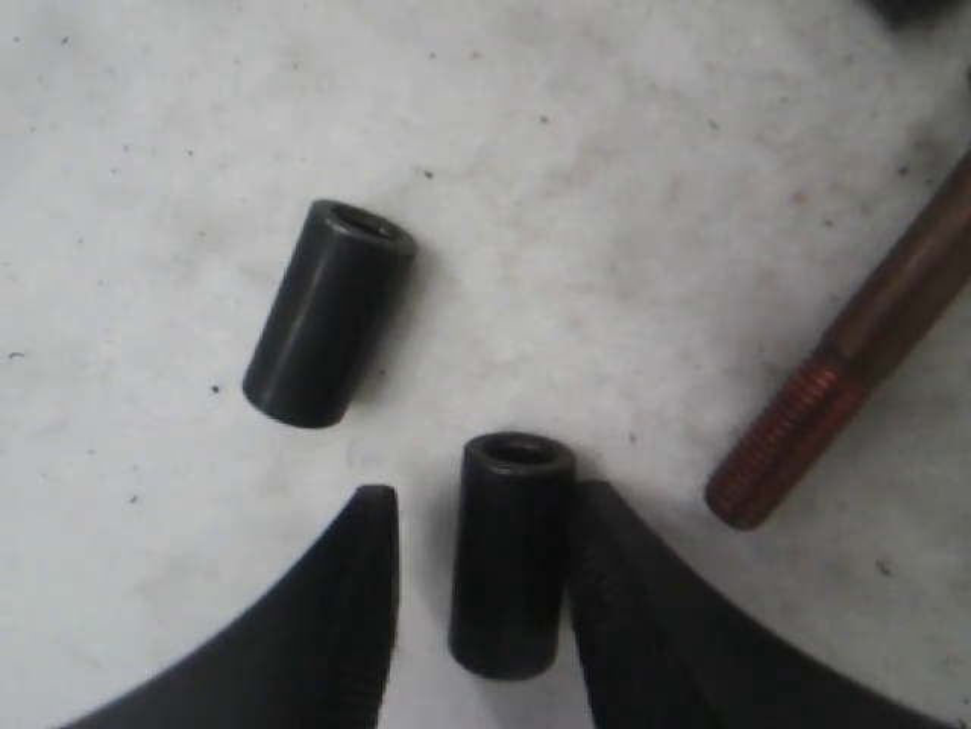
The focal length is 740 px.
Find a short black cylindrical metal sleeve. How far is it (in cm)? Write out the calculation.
Position in the image: (352, 258)
Edge pixels: (286, 423), (370, 213)
Size in the image = √((370 - 286)² + (423 - 213)²) = 226 px
Real size ≈ 3.6 cm
Depth = focal length · real size / size in the image = 740 · 3.6 / 226 = 11.8 cm
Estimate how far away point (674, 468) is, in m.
0.12
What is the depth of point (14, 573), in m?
0.16
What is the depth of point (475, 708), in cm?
13.3
